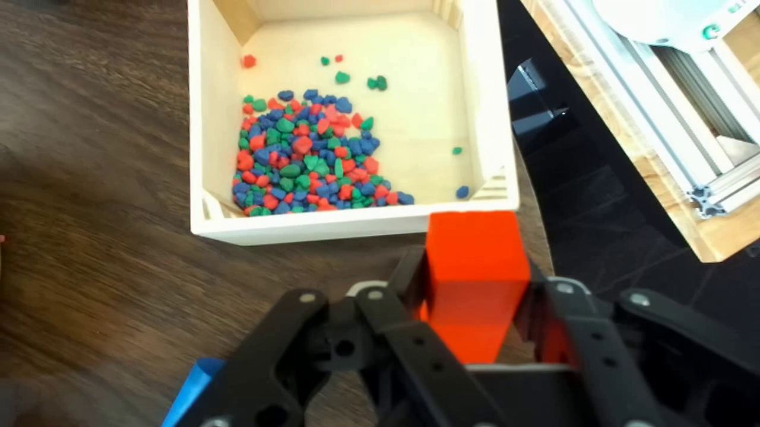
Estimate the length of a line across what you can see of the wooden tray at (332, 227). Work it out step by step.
True size ≈ 13.3 cm
Edges: (189, 123), (509, 119)
Size in pixels = √((509 - 189)² + (123 - 119)²) = 320 px
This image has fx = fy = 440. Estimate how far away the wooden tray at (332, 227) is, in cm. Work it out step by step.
Distance from the camera = focal length · true size / size in pixels = 440 · 13.3 / 320 = 18.3 cm
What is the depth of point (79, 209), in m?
0.241
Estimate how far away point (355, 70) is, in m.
0.247
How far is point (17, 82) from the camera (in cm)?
25.2
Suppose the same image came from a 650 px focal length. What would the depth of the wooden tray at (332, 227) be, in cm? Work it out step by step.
Distance from the camera = focal length · true size / size in pixels = 650 · 13.3 / 320 = 27.0 cm
